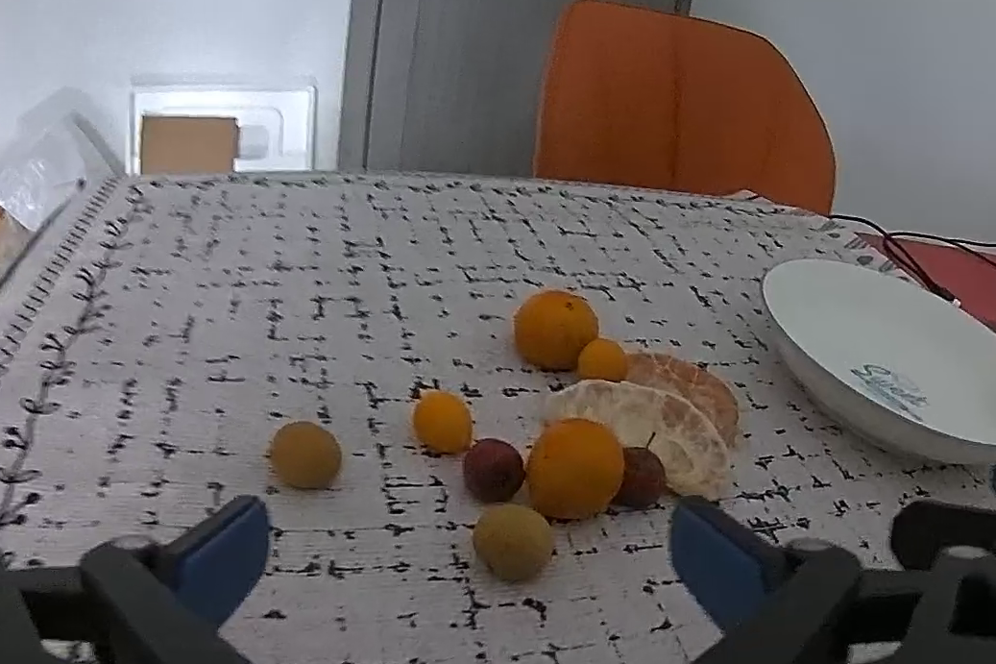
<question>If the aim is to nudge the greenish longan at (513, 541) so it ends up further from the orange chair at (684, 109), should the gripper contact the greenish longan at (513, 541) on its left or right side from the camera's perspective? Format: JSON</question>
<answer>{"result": "right"}</answer>
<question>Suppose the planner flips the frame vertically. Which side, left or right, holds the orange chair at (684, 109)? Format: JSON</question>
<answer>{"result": "right"}</answer>
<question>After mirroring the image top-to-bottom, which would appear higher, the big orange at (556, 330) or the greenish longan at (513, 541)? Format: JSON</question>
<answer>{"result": "the greenish longan"}</answer>
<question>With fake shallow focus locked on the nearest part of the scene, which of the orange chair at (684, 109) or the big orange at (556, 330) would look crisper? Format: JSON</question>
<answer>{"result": "the big orange"}</answer>
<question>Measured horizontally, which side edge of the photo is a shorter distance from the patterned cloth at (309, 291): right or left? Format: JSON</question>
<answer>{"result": "left"}</answer>
